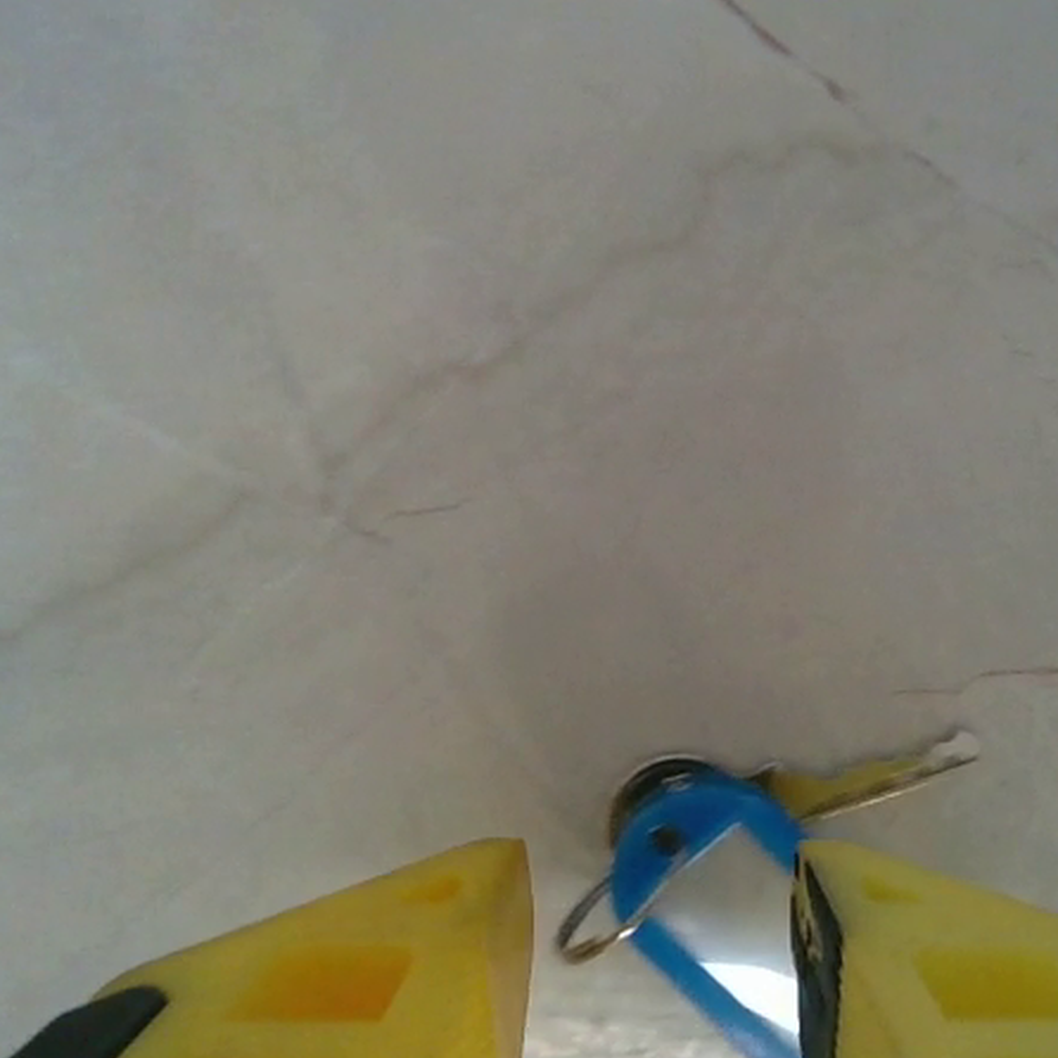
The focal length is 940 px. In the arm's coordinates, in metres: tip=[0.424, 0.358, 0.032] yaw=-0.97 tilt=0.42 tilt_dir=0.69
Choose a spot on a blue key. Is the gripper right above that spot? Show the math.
Blue key: pixel (700, 876)
Spot straight below the gripper: (664, 856)
Gap right in the image ~ 0.004 m
Gap up in the image ~ -0.004 m
Image right, in the arm's axes = (cos(yaw), sin(yaw)) = (cos(-0.97), sin(-0.97)) = (0.565, -0.825)
Image up, in the arm's axes = (-sin(yaw), cos(yaw)) = (0.825, 0.565)
Move = gap right * image right + gap up * image up = 0.004 * (0.565, -0.825) + (-0.004) * (0.825, 0.565) = (-0.001, -0.006) m
Goal = tip + move = (0.424, 0.358) + (-0.001, -0.006) = (0.423, 0.352) m
Distance to move = sqrt((-0.001)**2 + (-0.006)**2) = 0.006 m
Lined up (within 0.02 m)? 0.006 < 0.02, so yes
